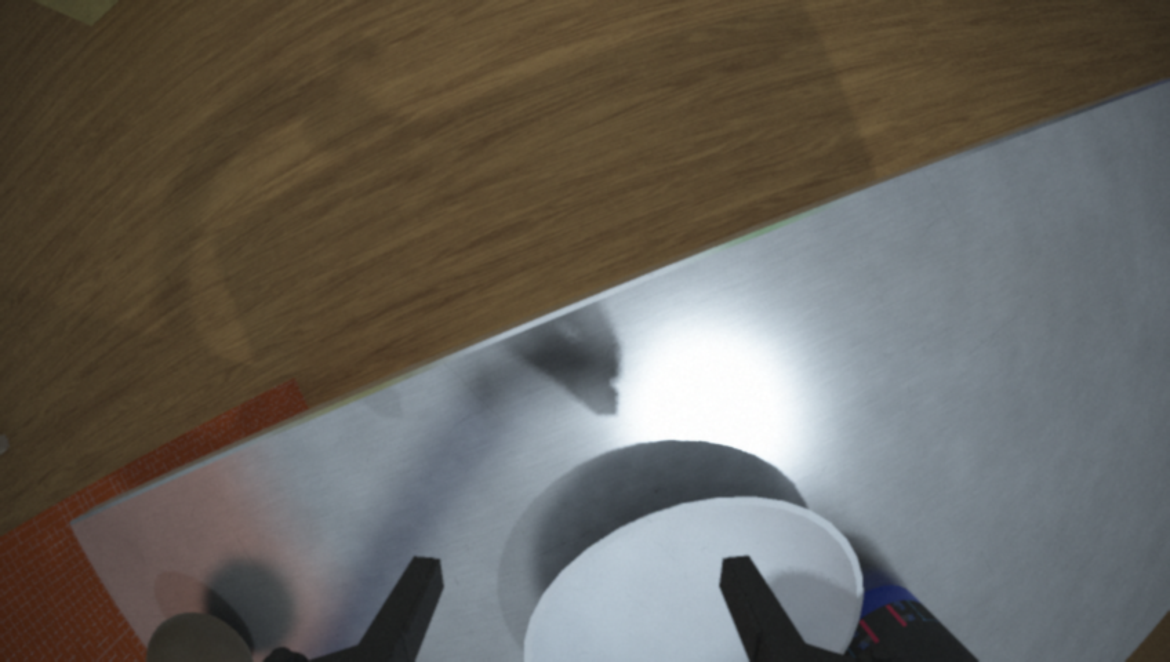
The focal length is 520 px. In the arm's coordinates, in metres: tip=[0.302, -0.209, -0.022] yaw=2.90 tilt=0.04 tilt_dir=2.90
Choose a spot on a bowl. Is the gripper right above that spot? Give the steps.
Bowl: pixel (679, 593)
Spot straight below the gripper: (572, 465)
Gap right in the picture: about 0.045 m
Gap up in the picture: about -0.063 m
Picture right, in the arm's axes = (cos(yaw), sin(yaw)) = (cos(2.90), sin(2.90)) = (-0.971, 0.239)
Picture up, in the arm's axes = (-sin(yaw), cos(yaw)) = (-0.239, -0.971)
Move = gap right * picture right + gap up * picture up = 0.045 * (-0.971, 0.239) + (-0.063) * (-0.239, -0.971) = (-0.029, 0.072) m
Goal = tip + move = (0.302, -0.209) + (-0.029, 0.072) = (0.273, -0.137) m
Length of the move = sqrt((-0.029)^2 + 0.072^2) = 0.078 m
Lined up (within 0.02 m)? 0.078 >= 0.02, so no
